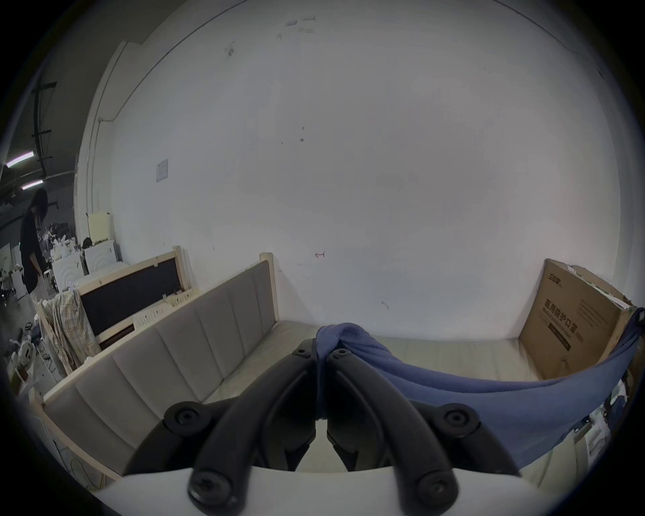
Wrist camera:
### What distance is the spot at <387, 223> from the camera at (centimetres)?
It's about 76.2 centimetres away.

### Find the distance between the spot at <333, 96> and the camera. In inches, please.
It's 25.5 inches away.

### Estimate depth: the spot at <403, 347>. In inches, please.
Estimated at 31.7 inches.

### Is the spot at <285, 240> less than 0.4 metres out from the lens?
no

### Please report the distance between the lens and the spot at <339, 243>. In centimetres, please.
84.3 centimetres, roughly.

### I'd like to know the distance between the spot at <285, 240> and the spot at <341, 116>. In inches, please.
That's roughly 24.9 inches.

